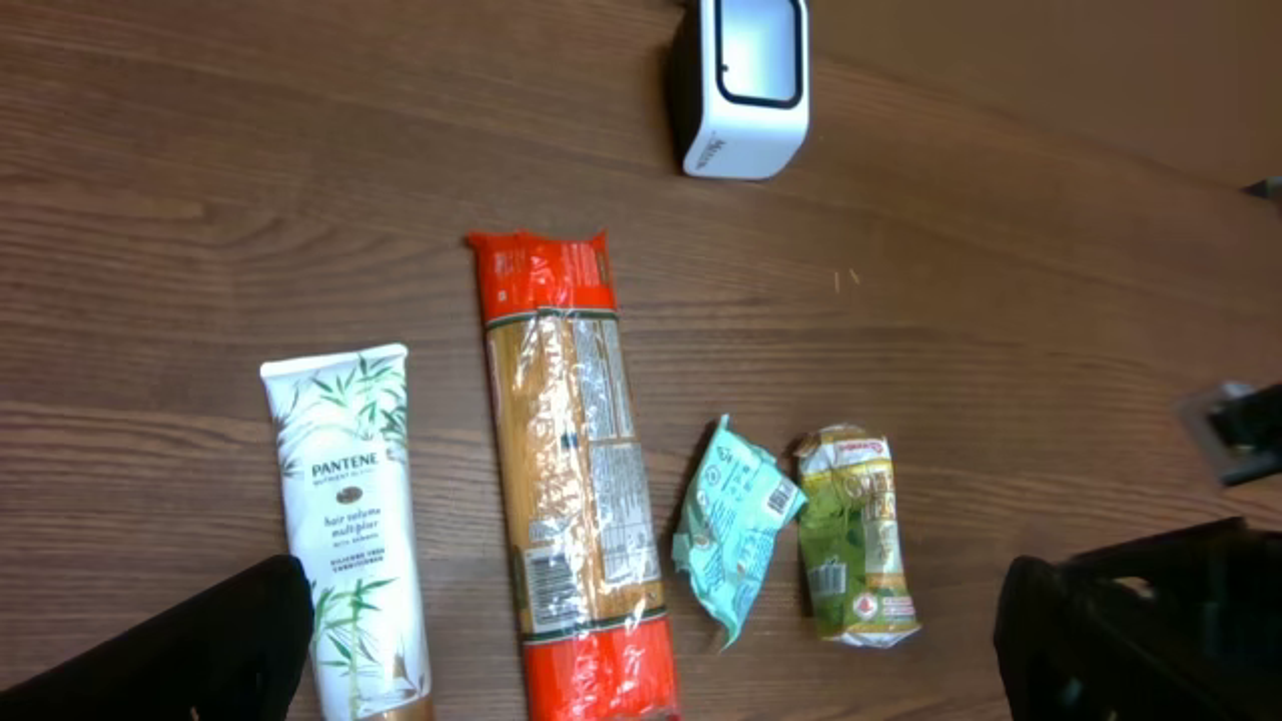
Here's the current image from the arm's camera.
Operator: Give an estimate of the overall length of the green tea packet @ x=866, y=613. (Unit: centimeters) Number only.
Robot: 14
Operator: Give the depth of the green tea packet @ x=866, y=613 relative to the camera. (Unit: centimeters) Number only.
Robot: 39
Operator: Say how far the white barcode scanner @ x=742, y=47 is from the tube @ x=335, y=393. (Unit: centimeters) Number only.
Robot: 35
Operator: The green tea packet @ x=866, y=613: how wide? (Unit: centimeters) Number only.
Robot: 6
